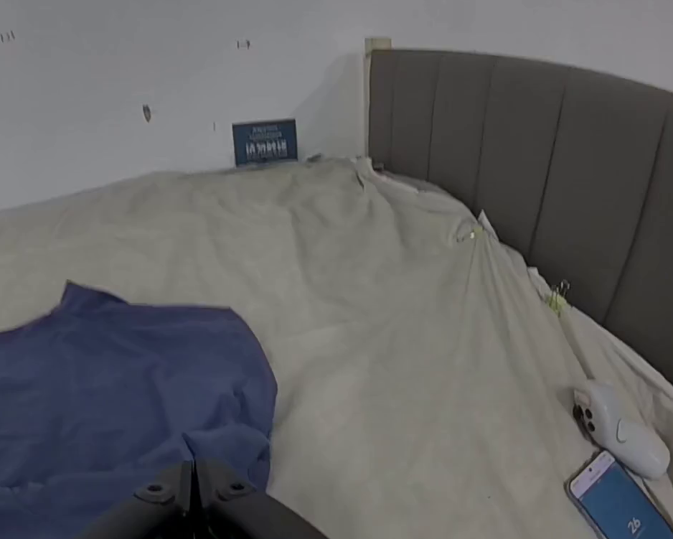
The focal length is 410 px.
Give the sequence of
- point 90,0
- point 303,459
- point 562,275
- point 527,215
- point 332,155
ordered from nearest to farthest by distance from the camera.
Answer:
point 303,459 < point 562,275 < point 527,215 < point 90,0 < point 332,155

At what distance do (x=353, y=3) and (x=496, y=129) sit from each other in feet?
2.185

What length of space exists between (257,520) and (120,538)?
0.028m

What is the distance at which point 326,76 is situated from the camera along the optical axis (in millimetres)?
1072

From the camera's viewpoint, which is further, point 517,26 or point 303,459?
point 517,26

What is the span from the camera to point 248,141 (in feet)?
3.519

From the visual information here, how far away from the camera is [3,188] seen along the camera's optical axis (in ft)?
2.768

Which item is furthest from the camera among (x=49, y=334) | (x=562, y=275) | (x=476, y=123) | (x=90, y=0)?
(x=90, y=0)

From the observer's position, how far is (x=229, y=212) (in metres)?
0.726

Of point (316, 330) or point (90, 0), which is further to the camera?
point (90, 0)

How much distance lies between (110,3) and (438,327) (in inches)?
40.01

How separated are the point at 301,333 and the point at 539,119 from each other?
437mm

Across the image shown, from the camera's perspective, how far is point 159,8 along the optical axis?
2.705 feet

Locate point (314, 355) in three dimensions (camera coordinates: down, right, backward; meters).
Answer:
(0.088, -0.020, -0.414)

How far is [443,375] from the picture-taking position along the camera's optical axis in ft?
1.311

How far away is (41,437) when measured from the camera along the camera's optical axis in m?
0.277

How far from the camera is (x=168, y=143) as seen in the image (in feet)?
3.253

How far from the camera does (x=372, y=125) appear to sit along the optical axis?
102.5 cm

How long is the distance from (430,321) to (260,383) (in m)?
0.209

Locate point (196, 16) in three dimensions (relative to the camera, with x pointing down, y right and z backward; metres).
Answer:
(-0.651, -0.307, -0.871)

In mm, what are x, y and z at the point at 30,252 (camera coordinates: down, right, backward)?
(-36, -532, -575)

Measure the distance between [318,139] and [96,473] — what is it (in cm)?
104.6

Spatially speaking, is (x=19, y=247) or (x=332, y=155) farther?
(x=332, y=155)
